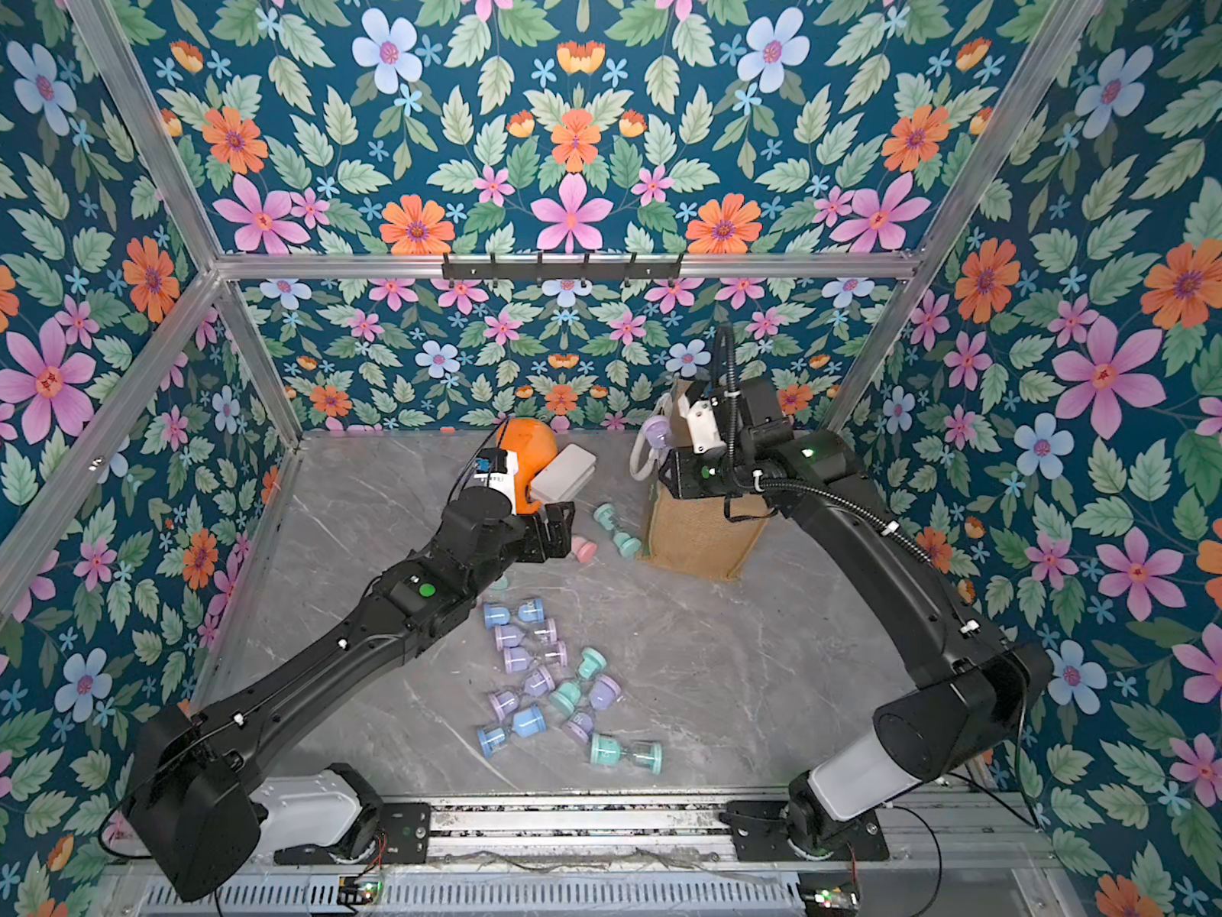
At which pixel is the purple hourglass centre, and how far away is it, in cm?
(504, 702), 83.2 cm
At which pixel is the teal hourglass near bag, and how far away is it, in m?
(604, 513), 1.050 m
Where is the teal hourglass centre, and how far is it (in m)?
(593, 661), 0.883 m
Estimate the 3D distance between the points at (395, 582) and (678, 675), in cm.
54.3
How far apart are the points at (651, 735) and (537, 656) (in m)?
0.206
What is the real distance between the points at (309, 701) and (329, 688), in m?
0.017
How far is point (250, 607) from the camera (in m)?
0.994
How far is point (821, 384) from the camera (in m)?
1.172
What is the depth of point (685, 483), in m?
0.695
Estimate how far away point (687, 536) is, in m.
0.919
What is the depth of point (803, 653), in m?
0.918
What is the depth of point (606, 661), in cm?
87.6
